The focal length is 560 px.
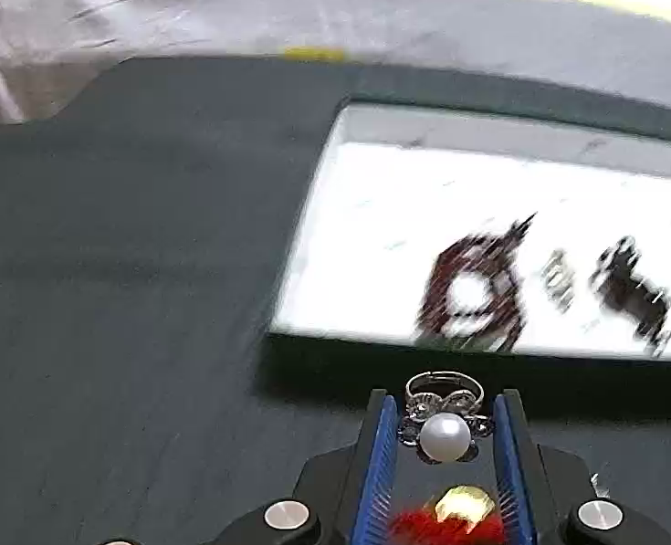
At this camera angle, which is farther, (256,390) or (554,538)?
(256,390)

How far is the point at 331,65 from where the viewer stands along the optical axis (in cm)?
54.5

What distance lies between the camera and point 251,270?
283 mm

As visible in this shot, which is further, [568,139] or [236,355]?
[568,139]

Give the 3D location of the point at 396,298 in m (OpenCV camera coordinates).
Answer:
(0.029, 0.013, 0.267)

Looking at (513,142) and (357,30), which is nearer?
(513,142)

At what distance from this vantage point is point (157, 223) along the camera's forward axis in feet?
1.021

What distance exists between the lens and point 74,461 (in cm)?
20.2

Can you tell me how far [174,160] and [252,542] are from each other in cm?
32.1

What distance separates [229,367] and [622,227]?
24.1 cm

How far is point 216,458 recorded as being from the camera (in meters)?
0.205

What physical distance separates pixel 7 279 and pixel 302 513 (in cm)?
27.0

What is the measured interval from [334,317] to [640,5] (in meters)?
0.526

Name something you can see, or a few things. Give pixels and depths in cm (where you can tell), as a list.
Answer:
- pearl ring (445, 430)
- green box (346, 366): 21.5 cm

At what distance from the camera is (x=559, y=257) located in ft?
0.932

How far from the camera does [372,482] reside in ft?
0.296

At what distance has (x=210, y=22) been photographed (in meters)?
0.586

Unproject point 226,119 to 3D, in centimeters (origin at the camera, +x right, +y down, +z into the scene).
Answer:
(-8.7, -11.7, 42.0)
